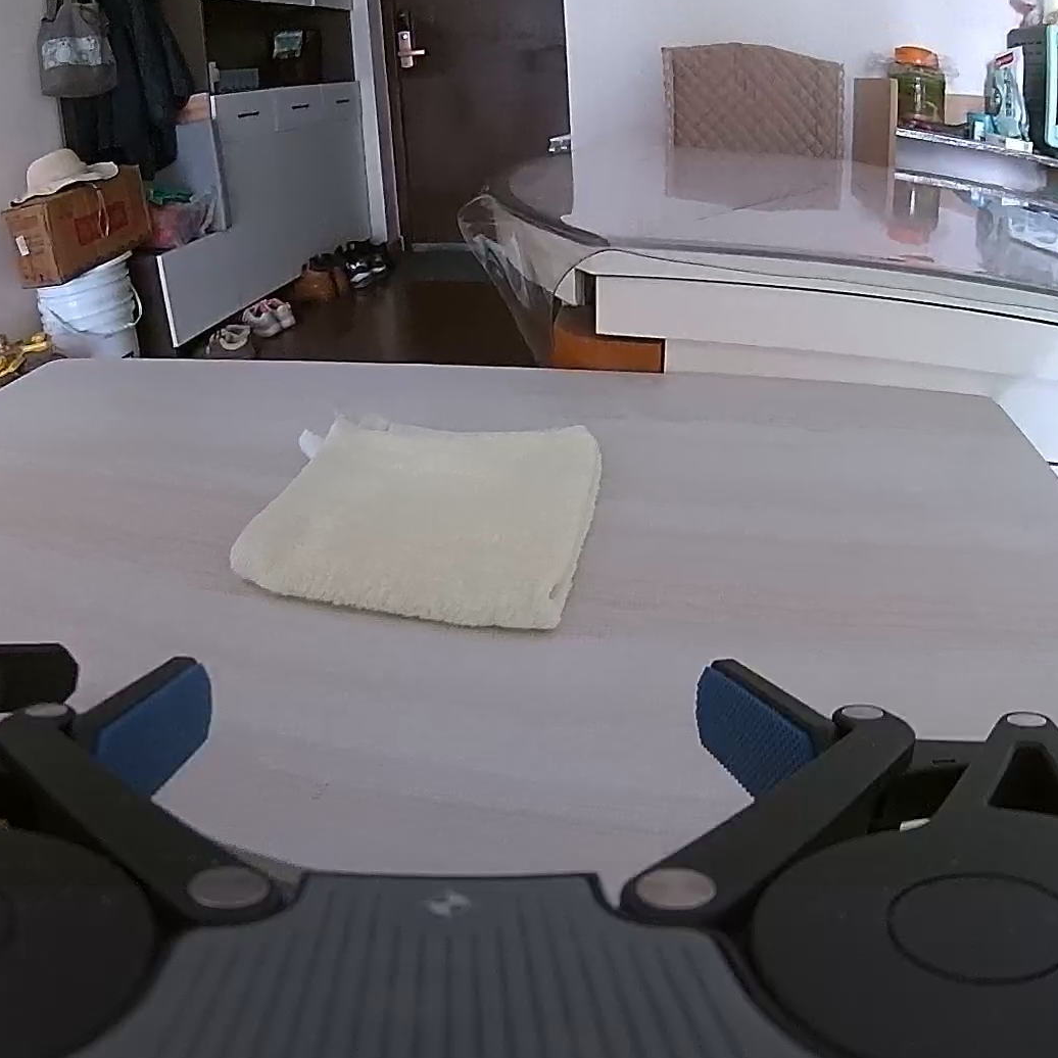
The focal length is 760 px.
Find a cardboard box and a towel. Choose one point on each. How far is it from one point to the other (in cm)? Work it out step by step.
Cardboard box: at (65, 234), depth ≈ 185.5 cm
Towel: at (399, 520), depth ≈ 33.0 cm
Gap in the image plane ≈ 129.3 cm
Depth gap = 185.5 - 33.0 = 152.5 cm
Distance = sqrt(gap in the image plane^2 + depth gap^2) = sqrt(129.3^2 + 152.5^2) = 199.9 cm
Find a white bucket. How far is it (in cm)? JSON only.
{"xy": [93, 313], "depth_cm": 201.6}
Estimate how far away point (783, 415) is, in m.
0.433
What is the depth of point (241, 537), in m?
0.332
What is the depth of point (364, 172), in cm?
345.8
